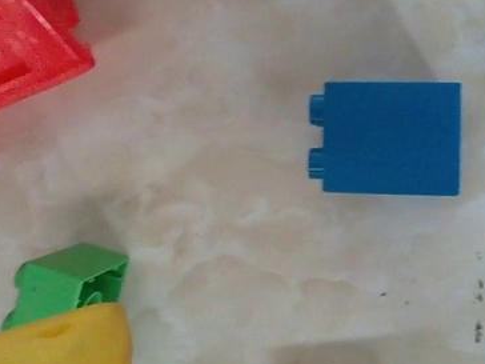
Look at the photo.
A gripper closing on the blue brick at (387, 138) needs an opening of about 3.9 cm.
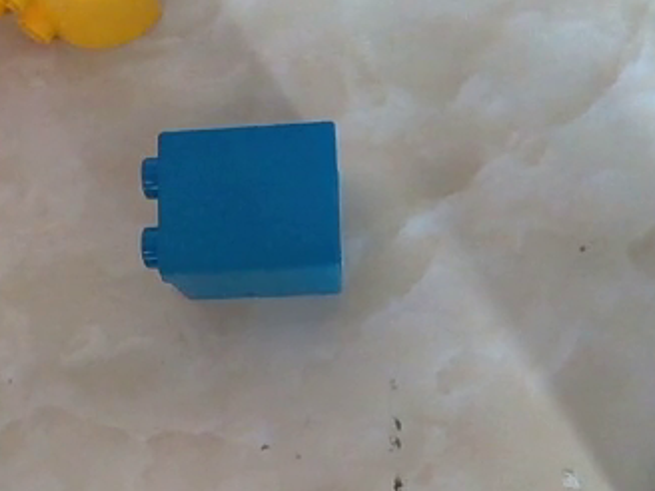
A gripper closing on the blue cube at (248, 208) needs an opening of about 3.9 cm.
